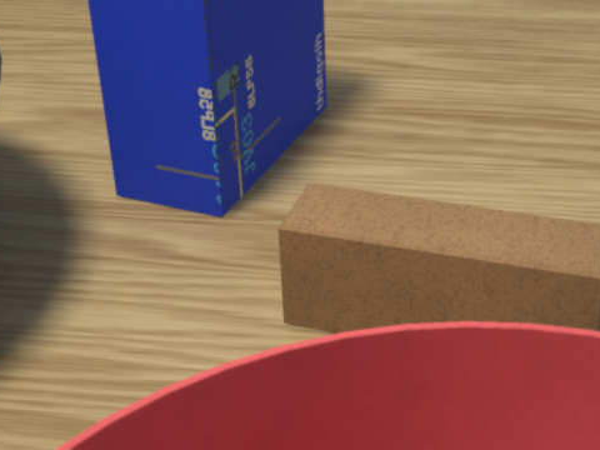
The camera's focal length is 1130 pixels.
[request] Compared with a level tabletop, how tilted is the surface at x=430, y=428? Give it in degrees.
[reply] 88
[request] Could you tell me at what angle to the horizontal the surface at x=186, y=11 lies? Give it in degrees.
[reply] 90
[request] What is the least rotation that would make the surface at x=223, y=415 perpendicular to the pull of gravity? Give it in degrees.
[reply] 90
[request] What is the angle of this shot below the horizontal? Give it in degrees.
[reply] 32
